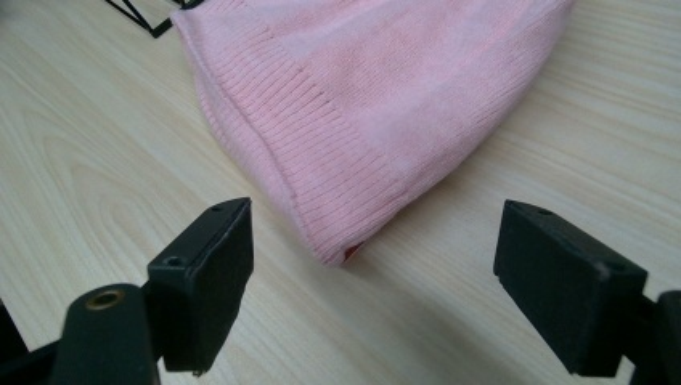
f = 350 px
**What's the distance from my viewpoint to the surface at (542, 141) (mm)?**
About 164 millimetres.

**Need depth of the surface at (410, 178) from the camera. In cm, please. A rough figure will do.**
Estimated at 14 centimetres.

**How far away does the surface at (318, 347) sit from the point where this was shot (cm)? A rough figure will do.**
I'd say 14 centimetres.

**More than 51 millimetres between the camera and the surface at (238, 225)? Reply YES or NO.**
YES

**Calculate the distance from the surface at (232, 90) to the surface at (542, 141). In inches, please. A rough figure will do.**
Around 6 inches, point to point.

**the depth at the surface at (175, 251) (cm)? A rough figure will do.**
About 7 centimetres from the camera.

